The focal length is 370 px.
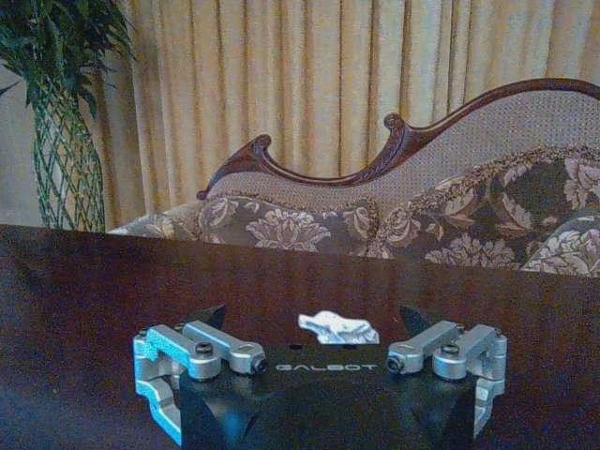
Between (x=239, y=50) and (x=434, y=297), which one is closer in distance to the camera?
(x=434, y=297)

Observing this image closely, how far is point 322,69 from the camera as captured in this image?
77.09 inches

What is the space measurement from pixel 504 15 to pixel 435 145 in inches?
33.63

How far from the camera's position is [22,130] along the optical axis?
7.882ft

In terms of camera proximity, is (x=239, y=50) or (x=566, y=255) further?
(x=239, y=50)

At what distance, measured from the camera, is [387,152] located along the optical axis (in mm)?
1494

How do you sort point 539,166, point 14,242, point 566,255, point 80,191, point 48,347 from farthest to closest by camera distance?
point 80,191, point 539,166, point 566,255, point 14,242, point 48,347

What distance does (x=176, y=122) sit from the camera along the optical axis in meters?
2.312

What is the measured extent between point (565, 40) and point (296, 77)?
126.7 centimetres

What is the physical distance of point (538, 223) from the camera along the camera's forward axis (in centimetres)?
109.2

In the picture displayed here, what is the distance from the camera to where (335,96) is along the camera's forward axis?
6.486 feet

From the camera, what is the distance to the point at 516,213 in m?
1.117

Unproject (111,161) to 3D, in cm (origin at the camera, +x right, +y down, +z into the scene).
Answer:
(-127.7, -45.1, 251.4)

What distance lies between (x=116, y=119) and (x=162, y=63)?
0.508 meters

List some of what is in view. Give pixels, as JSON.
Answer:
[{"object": "crumpled white scrap", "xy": [337, 326]}]

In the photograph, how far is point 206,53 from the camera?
214.0cm

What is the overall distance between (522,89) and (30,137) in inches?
111.15

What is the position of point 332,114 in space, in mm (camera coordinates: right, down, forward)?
(198, -615, 2006)
